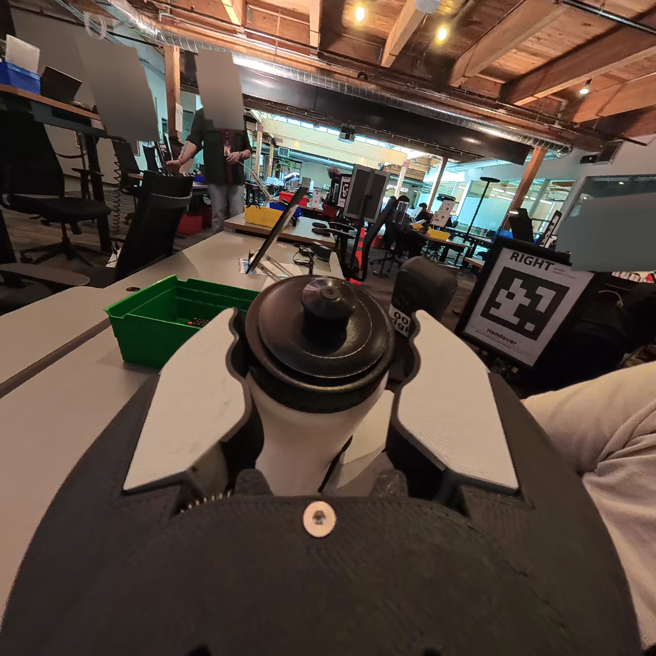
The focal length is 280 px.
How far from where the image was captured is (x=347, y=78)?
4759 mm

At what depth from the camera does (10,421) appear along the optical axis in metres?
0.34

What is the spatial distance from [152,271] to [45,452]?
0.78 m

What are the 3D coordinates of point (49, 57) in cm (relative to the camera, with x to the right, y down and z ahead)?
(-488.5, -475.3, 483.1)

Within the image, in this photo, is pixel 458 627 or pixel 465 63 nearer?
pixel 458 627

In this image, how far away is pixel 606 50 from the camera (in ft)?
10.75

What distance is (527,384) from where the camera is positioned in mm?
1061

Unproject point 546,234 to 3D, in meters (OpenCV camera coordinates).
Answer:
(3.007, -1.288, 3.794)

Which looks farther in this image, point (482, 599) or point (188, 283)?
point (188, 283)

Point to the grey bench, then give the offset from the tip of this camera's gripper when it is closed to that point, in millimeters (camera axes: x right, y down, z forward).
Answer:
(53, 408), offset (-370, 117, 228)

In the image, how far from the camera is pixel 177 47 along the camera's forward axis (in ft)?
15.39

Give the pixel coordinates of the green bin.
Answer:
[177,319]

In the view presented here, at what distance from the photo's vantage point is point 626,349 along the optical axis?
0.99 metres

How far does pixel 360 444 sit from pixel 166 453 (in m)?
0.14

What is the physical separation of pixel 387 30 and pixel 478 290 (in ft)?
18.79

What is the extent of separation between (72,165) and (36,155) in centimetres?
352.4

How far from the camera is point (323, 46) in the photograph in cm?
465.2

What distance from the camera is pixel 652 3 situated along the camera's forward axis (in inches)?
104.41

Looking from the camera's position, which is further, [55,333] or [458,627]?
[55,333]
